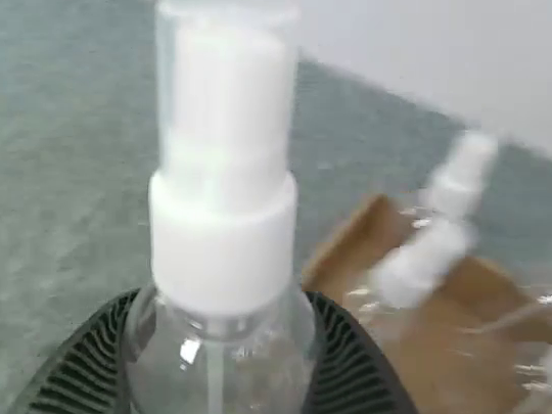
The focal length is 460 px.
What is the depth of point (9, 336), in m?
0.293
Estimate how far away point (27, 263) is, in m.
0.323
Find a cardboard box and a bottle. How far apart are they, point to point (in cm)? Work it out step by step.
Cardboard box: pixel (459, 391), depth ≈ 29.0 cm
Bottle: pixel (386, 299), depth ≈ 21.0 cm
Offset in the image plane ≈ 10.1 cm
Depth offset = 29.0 − 21.0 = 8.0 cm
Total distance = √(offset in the image plane² + depth offset²) = √(10.1² + 8.0²) = 12.9 cm
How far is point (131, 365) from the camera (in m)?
0.096
